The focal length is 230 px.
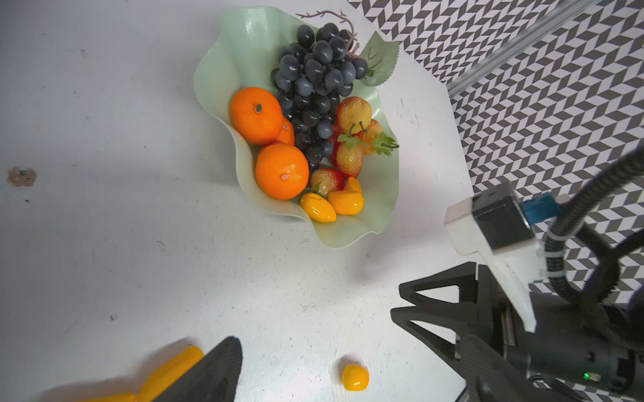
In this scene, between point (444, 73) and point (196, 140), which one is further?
point (444, 73)

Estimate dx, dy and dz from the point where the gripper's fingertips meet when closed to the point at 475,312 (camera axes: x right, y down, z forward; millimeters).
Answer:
(102, 19, 74)

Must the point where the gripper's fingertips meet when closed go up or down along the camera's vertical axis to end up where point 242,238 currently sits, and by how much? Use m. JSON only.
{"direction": "up", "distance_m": 0.028}

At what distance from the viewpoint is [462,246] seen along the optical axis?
0.16 m

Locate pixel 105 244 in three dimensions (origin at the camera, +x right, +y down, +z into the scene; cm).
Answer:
(-15.4, 1.9, 14.8)

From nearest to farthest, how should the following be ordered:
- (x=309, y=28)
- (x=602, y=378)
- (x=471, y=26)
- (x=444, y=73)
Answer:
(x=602, y=378) → (x=309, y=28) → (x=471, y=26) → (x=444, y=73)

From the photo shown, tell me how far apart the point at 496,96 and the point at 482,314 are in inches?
29.36

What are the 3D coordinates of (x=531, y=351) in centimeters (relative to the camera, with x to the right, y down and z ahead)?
(13.6, 9.1, 15.9)

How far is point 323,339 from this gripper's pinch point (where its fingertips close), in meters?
0.17

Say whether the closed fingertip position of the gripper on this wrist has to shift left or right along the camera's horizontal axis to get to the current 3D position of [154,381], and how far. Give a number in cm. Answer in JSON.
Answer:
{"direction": "left", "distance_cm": 11.6}

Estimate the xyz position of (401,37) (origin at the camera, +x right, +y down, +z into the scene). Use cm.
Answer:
(15.3, -40.1, 54.7)

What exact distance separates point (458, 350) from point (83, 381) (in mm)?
255

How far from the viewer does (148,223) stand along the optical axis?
0.17m

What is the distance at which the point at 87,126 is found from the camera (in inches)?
6.05

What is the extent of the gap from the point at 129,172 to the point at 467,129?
846mm

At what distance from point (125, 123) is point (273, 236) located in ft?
0.46

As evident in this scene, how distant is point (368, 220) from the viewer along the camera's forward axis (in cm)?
25.2

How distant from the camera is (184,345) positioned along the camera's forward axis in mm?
164

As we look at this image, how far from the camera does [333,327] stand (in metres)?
0.25

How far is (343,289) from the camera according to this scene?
0.898 feet

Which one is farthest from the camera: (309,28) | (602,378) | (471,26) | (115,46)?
(471,26)

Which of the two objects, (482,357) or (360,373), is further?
(360,373)

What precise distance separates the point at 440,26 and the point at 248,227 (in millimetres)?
640

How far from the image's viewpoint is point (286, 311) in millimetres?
221

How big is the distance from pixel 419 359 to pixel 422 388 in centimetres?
3.5

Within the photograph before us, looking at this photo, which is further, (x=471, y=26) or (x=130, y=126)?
(x=471, y=26)

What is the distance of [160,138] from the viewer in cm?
18.0
